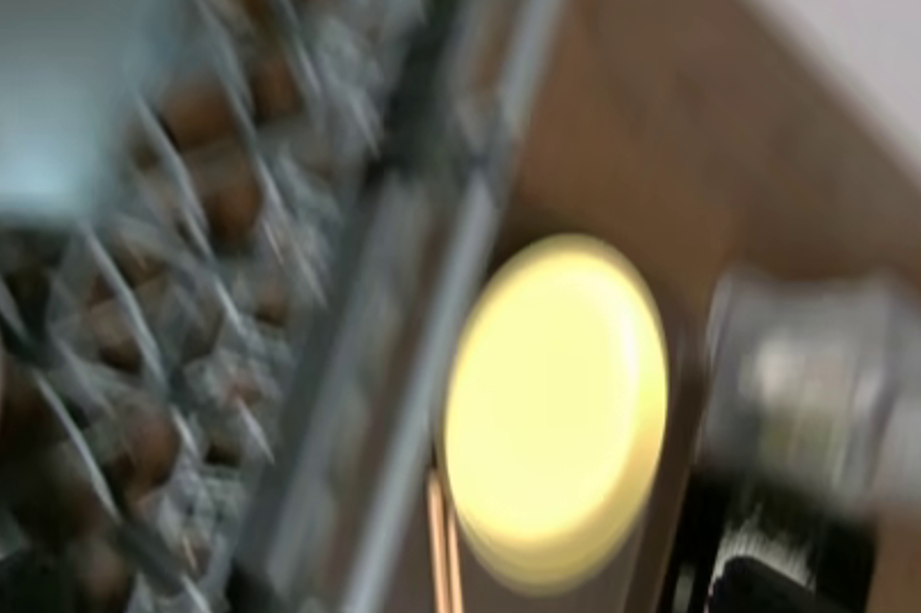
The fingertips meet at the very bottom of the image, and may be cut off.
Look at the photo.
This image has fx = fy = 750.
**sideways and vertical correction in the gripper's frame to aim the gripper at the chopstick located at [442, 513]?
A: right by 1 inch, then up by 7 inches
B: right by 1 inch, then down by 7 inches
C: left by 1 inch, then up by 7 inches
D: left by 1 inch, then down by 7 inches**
B

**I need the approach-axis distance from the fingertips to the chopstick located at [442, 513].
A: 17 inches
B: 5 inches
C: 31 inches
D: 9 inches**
D

